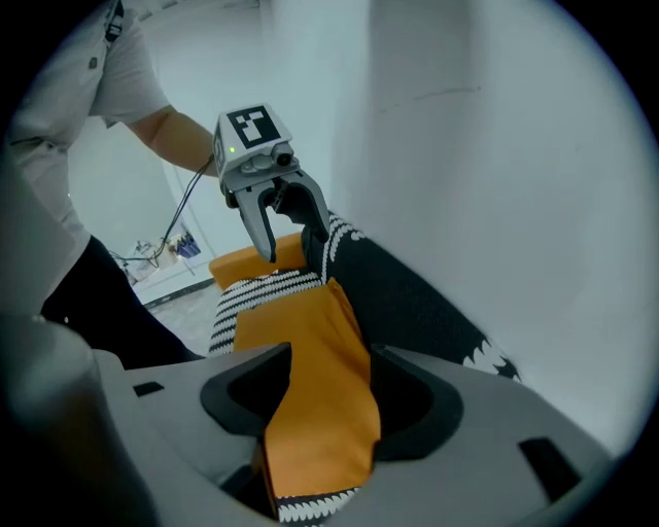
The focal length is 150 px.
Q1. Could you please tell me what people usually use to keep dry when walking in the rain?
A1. An umbrella or raincoat

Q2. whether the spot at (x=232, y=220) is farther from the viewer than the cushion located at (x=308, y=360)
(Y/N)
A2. Y

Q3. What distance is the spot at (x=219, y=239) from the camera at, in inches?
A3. 50.5 inches

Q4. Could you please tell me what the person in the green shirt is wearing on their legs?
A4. The shirt is white; the trousers are black.

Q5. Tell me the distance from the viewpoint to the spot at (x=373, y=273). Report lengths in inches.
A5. 14.2 inches

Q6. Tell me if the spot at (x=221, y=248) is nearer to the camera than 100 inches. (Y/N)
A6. Y

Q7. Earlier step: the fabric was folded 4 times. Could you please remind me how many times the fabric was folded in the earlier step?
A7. The fabric was folded 4 times.

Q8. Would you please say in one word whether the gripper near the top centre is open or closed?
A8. Open

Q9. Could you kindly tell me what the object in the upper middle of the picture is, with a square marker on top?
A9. It is a grey two-fingered gripper.

